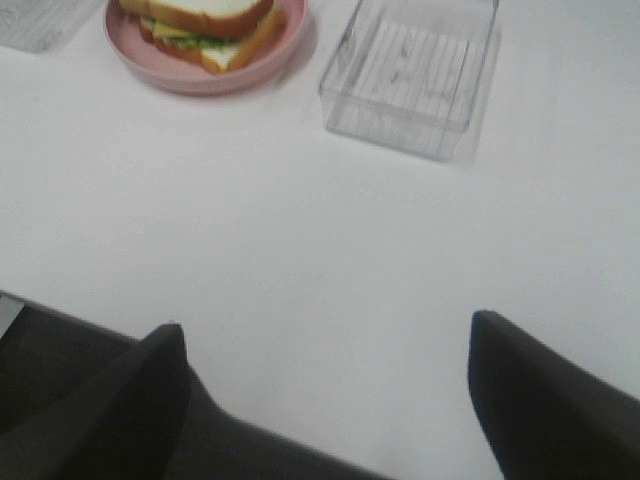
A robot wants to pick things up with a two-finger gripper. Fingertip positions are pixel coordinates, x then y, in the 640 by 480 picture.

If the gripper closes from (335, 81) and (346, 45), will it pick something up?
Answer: No

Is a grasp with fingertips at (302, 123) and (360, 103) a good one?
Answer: Yes

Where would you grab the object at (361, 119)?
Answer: [[324, 47], [358, 78]]

